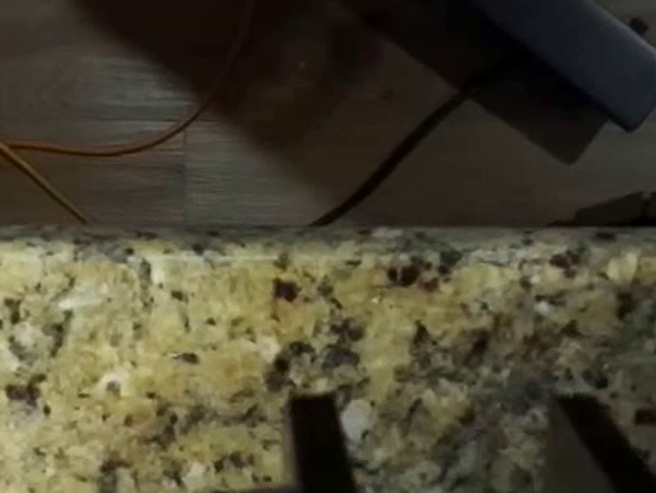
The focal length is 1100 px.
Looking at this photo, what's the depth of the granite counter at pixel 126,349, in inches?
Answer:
The camera is 13.1 inches from the granite counter at pixel 126,349.
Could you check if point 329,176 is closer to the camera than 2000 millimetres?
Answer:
Yes.
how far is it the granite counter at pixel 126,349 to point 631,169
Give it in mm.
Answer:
Around 969 millimetres.
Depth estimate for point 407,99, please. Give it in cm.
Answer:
121.2 centimetres, roughly.
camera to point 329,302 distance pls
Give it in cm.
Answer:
Close to 33.6 centimetres.
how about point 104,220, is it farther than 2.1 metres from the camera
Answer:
No.
